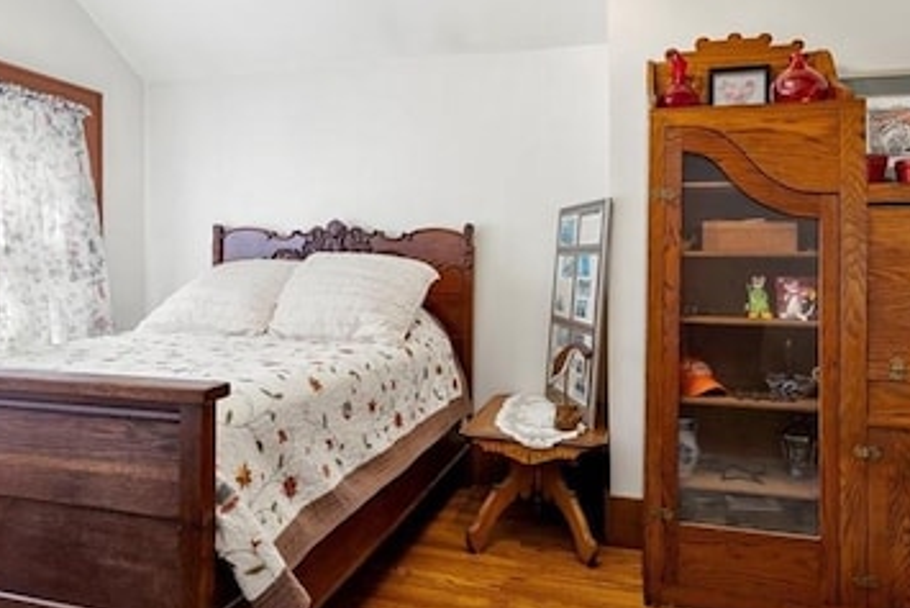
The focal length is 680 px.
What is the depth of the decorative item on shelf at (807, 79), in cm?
221.5
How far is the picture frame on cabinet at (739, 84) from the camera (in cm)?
243.6
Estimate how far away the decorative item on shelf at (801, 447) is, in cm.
221.1
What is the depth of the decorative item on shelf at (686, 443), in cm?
228.1
